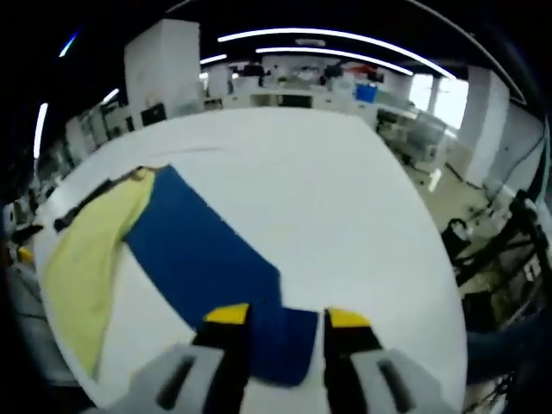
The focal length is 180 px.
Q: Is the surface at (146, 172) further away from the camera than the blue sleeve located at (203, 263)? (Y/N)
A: Y
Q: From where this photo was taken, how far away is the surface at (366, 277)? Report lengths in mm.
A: About 171 millimetres.
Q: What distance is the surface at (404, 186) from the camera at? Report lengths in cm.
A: It's about 29.8 centimetres away.
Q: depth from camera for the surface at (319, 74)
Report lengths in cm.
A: Close to 418.5 centimetres.
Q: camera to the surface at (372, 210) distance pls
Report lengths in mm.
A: About 246 millimetres.
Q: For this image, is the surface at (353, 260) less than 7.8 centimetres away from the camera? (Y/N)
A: N
